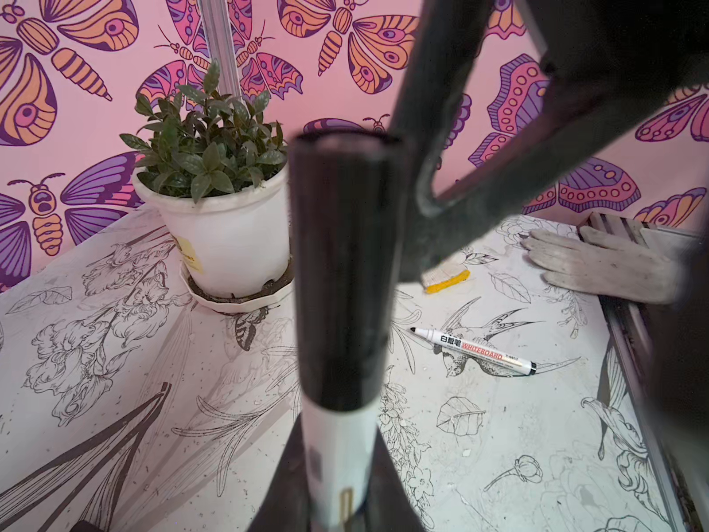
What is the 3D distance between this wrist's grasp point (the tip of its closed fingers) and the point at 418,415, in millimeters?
219

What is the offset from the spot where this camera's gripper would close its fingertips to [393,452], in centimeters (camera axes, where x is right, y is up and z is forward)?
(4.0, -10.1, 16.9)

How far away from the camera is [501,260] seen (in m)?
0.45

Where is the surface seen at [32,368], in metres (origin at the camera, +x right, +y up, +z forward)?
(-0.331, -0.098, 0.285)

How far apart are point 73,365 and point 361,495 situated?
0.37m

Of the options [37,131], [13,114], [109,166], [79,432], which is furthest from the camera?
[109,166]

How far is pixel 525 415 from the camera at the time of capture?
0.29 meters

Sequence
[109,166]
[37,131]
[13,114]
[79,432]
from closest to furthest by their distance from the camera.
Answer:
[79,432] < [13,114] < [37,131] < [109,166]

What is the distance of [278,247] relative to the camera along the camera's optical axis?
361 millimetres

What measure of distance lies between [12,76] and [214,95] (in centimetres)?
27.5

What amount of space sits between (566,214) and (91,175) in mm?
792

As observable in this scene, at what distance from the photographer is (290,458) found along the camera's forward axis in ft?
0.22

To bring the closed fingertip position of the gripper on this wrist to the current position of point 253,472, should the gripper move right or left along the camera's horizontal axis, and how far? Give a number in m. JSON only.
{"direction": "left", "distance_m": 0.076}

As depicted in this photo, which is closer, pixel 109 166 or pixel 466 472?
pixel 466 472

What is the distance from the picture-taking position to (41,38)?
33.6cm

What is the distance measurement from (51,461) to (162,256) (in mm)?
243

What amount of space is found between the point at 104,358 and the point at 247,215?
20.9 centimetres

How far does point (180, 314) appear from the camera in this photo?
34.5 centimetres

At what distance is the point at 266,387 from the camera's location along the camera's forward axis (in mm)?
293

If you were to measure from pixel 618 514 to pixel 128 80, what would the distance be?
74.4 centimetres

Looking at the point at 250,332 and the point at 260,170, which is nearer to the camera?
the point at 260,170

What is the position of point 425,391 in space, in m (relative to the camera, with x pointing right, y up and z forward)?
(0.068, -0.116, 0.304)

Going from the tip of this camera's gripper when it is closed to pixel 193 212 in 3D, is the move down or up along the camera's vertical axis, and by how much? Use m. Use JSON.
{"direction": "up", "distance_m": 0.094}

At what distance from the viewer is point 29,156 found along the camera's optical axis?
1.152ft

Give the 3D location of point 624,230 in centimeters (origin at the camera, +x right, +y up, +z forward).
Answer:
(43.5, 5.4, 51.4)

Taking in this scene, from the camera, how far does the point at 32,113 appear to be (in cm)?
34.5

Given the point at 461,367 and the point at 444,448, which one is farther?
the point at 461,367
